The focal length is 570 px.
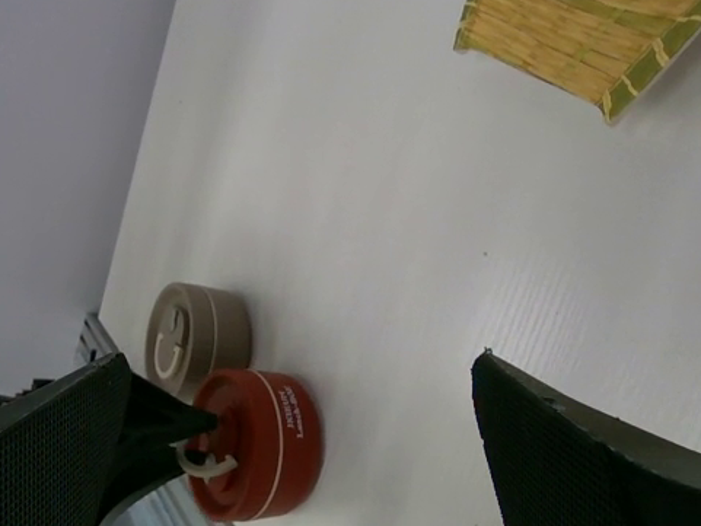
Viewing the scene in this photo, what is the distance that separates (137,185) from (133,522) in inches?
19.13

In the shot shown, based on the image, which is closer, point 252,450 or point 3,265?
point 252,450

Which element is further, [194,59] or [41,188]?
[41,188]

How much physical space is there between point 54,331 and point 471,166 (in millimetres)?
846

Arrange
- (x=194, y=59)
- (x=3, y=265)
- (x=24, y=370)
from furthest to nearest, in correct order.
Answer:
(x=24, y=370), (x=3, y=265), (x=194, y=59)

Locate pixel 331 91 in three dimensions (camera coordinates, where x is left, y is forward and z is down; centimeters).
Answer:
(1.7, 50.0, -14.9)

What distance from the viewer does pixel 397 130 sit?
1.397 ft

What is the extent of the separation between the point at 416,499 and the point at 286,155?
328 mm

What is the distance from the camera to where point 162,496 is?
0.62 m

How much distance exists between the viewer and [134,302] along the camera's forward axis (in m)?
0.80

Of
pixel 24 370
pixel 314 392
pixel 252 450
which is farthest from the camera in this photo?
pixel 24 370

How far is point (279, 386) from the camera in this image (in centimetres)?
43.5

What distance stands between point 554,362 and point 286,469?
0.702ft

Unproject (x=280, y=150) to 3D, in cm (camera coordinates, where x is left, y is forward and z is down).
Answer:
(6.8, 54.9, -10.7)

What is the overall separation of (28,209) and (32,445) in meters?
0.91

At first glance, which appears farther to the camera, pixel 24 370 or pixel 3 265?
pixel 24 370

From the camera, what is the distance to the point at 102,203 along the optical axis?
36.96 inches

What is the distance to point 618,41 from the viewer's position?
0.28m

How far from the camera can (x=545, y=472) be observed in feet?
0.35

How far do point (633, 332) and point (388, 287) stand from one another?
0.17m

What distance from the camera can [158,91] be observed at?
86.3 cm

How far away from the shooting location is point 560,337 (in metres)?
0.30

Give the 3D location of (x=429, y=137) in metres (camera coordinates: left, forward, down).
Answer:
(-0.053, 0.399, -0.086)
